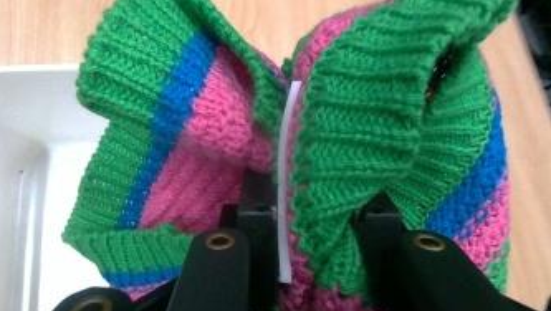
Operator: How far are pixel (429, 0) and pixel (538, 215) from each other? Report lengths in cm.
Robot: approx. 40.4 cm
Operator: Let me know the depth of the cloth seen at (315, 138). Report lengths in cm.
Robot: approx. 8.1 cm
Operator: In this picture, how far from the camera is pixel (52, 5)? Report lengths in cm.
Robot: approx. 30.8 cm
